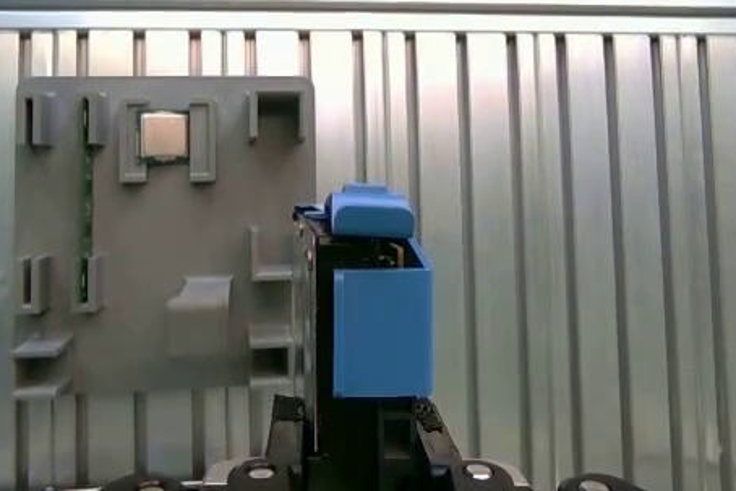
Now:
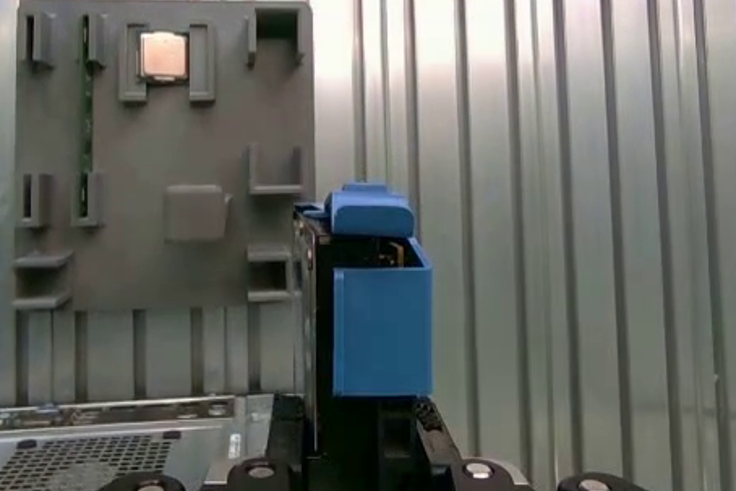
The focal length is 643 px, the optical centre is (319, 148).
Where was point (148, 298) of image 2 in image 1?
[149, 381]
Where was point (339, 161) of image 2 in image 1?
hidden
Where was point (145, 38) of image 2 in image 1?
[145, 118]
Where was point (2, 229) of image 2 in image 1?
[2, 310]
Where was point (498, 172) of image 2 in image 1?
[501, 246]
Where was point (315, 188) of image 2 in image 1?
hidden
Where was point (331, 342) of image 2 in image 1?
on the gripper
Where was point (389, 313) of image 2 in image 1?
moved
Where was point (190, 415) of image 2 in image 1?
out of view
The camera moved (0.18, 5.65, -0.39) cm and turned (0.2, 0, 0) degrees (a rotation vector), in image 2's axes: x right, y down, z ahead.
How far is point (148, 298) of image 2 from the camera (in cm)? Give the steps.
Match in image 1: (149, 381)
Lens distortion: small
Corrected for the turn = (149, 381) rotated by (-0.2, 0, 0) degrees = (149, 384)
Disparity in y = 384 - 298 = 86 px
Pixels from centre = 384 - 148 = 236 px
Depth = (focal length * move down - pixels from centre * move ahead) / disparity = (643 * 5.65 - 236 * (-0.39)) / 86 = (3632.95 - (-92.04)) / 86 = 3724.99 / 86 = 43.3 cm
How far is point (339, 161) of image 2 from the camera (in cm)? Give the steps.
Match in image 1: hidden, so can't triangulate
Depth by eye ≈ 46.8 cm
